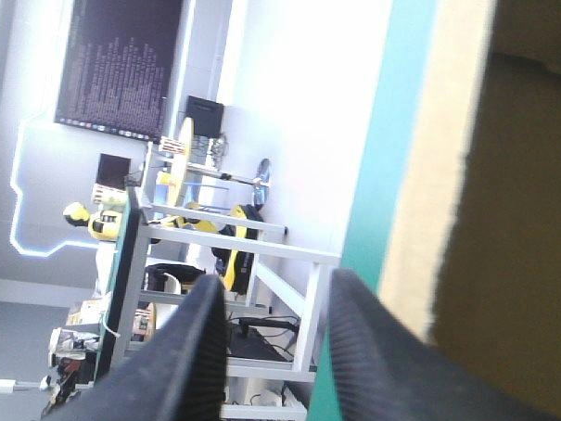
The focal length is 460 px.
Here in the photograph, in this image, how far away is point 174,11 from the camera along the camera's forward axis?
477.9 cm

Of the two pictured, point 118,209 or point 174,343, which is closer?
point 174,343

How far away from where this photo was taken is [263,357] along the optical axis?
2.224 metres

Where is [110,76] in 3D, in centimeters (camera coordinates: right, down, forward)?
(-178.4, -141.2, 474.4)

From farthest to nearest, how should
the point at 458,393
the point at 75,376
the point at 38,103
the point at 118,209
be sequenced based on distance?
the point at 38,103
the point at 118,209
the point at 75,376
the point at 458,393

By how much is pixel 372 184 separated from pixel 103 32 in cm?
480.3

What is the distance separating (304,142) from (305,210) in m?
0.487

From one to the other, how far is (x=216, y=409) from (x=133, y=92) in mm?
5154

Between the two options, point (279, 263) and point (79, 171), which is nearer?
point (279, 263)

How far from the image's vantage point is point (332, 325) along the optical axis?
115mm

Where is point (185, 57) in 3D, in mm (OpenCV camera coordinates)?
(-1035, -1683, 4929)

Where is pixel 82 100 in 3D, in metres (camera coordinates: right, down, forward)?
(-2.062, -1.150, 4.723)

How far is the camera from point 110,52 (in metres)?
4.692

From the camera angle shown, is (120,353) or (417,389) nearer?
(417,389)

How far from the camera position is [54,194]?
485.6cm

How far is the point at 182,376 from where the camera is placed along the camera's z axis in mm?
75

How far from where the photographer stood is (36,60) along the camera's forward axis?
4545 mm

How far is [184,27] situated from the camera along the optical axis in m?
4.832

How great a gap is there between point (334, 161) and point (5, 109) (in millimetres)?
3749

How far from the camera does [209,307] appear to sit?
9.9cm

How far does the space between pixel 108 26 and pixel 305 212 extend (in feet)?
10.736

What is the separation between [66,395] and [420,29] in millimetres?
1843

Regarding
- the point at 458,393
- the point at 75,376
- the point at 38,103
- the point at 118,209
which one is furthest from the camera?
the point at 38,103
